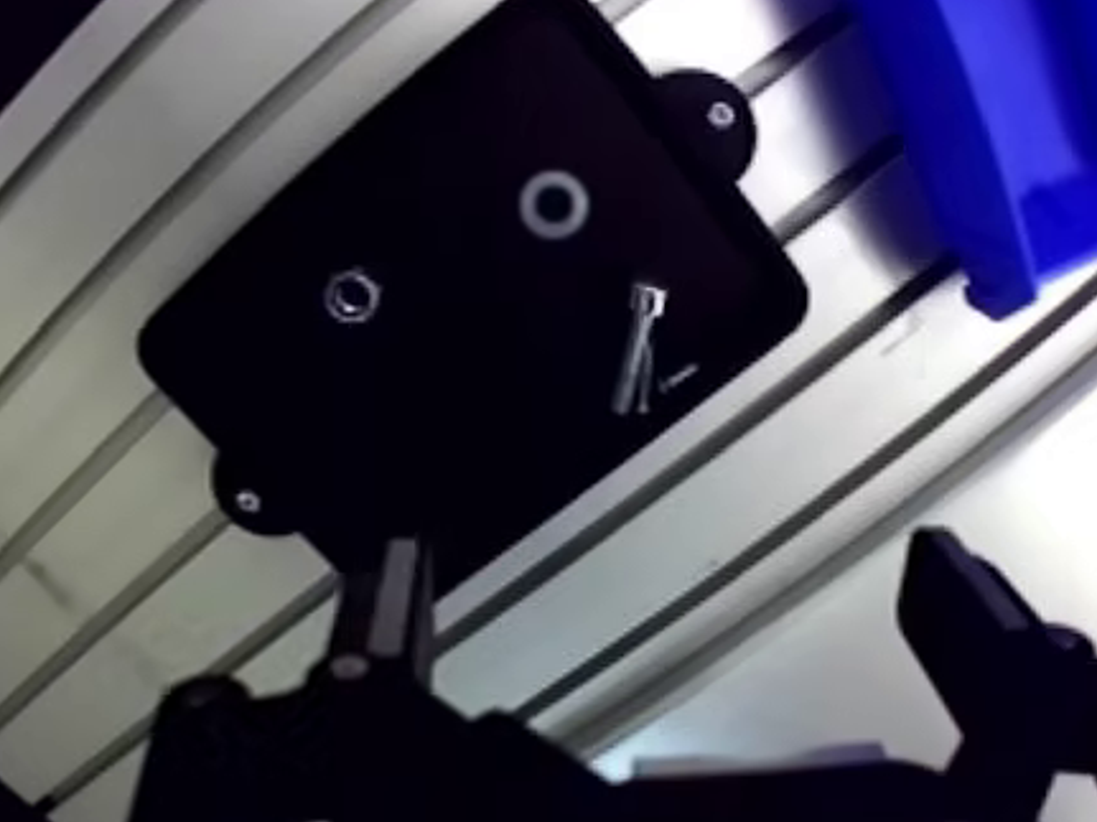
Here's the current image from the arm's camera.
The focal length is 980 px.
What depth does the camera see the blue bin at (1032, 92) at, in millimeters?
312 mm.
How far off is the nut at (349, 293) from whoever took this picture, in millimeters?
333 mm.
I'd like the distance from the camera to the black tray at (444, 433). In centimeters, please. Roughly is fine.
35 cm.
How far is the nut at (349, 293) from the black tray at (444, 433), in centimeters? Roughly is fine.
6 cm.
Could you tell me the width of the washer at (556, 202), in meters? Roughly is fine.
0.02 m.
